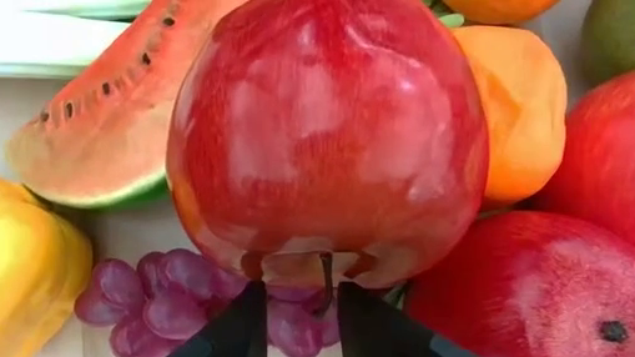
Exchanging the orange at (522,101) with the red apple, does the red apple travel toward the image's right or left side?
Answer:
Right
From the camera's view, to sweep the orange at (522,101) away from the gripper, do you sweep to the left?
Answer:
No
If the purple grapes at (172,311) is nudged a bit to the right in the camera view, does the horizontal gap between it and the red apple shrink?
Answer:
Yes
